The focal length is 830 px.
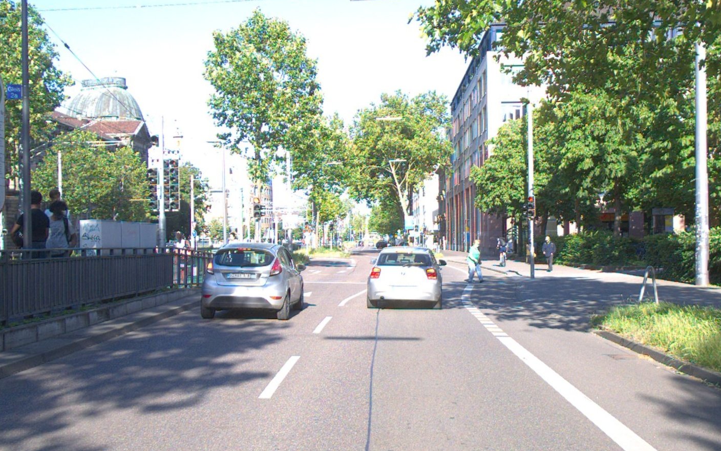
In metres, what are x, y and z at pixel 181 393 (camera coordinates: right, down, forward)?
(-1.84, 1.64, 8.57)

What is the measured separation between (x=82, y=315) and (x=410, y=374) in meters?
5.94

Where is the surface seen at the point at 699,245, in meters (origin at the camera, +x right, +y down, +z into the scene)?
(10.63, 0.58, 25.42)

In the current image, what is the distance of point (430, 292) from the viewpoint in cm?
1861

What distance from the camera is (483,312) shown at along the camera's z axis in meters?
18.6

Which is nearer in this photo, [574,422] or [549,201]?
[574,422]

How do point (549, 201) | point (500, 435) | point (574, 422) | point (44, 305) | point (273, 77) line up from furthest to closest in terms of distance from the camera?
point (549, 201) → point (273, 77) → point (44, 305) → point (574, 422) → point (500, 435)

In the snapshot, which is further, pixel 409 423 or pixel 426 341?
pixel 426 341

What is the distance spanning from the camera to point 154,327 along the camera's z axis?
14.6 m

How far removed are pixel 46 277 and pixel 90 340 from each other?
107 centimetres

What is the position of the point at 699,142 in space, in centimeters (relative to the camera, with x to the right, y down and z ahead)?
(1065, -248, 2548)

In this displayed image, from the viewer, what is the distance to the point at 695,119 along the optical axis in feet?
89.5

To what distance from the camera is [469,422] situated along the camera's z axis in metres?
7.03

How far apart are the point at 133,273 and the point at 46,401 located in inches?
335

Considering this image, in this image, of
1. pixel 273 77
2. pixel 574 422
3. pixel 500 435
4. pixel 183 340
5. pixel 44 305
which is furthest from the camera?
pixel 273 77

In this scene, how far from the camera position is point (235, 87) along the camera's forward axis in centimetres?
3696

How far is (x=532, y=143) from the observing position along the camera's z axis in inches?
2183

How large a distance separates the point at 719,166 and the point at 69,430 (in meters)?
26.7

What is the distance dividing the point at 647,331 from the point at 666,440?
6.48 m

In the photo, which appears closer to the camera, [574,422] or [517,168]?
[574,422]

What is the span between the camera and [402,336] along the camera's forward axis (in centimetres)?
1363

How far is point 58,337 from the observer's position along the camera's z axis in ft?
39.6

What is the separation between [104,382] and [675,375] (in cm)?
659
